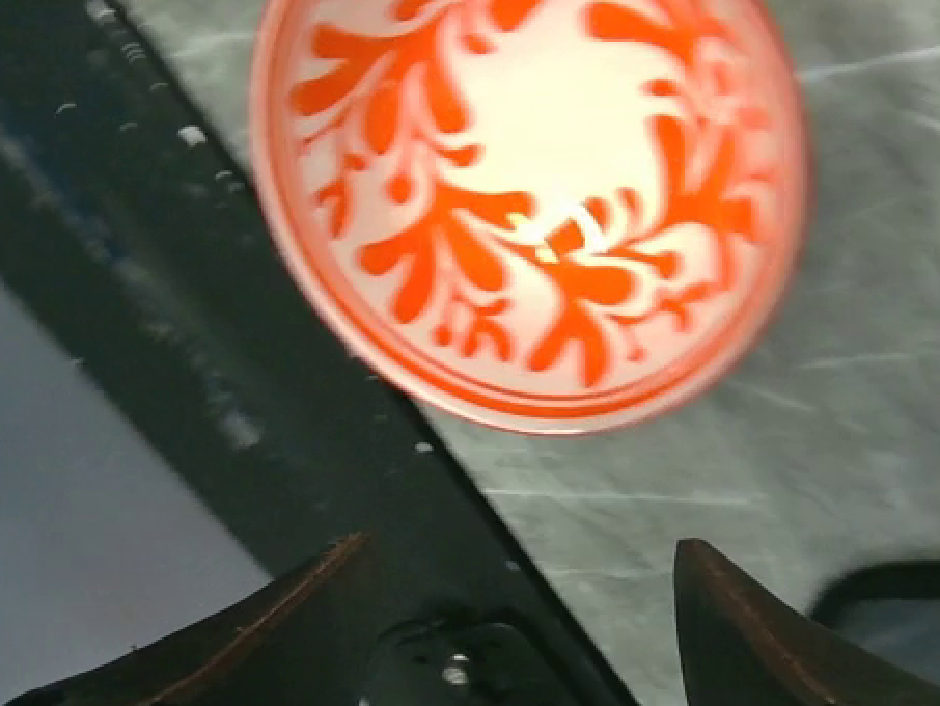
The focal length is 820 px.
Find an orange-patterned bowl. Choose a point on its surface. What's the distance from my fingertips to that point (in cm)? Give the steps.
Where the fingertips would meet: pixel (523, 553), depth: about 14.9 cm
Orange-patterned bowl: pixel (532, 165), depth: about 20.3 cm
Forward = object depth - fingertip depth = 20.3 - 14.9 = 5.4 cm
Right of the fingertips: about 0.0 cm
Down from the fingertips: about -9.0 cm
Straight-line distance = sqrt(forward^2 + right^2 + down^2) = sqrt(5.4^2 + 0.0^2 + (-9.0)^2) = 10.5 cm
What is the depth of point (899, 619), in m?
0.26
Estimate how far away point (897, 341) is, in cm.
21.8
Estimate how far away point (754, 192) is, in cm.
16.4
